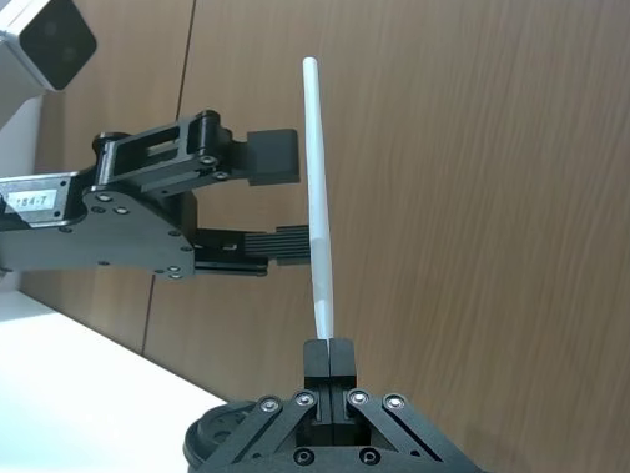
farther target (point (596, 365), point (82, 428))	Point (82, 428)
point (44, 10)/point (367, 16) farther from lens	Point (367, 16)
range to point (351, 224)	54.3 centimeters
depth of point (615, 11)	41.2 centimeters
